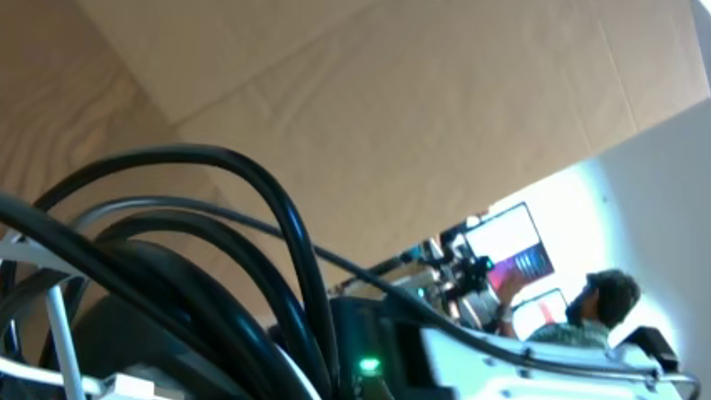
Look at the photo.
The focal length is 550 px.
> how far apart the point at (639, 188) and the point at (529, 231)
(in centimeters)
125.0 cm or so.
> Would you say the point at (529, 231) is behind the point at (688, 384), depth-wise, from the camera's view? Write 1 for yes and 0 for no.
1
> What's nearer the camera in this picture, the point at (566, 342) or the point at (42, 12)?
It's the point at (566, 342).
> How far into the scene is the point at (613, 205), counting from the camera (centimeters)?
I'd estimate 395.7 cm.
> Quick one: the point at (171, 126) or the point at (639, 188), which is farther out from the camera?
The point at (639, 188) is farther.
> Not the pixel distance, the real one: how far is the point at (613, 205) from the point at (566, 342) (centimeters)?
Roughly 397.7 cm.
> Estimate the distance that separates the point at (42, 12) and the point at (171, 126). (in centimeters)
Roughly 24.8 cm in a straight line.
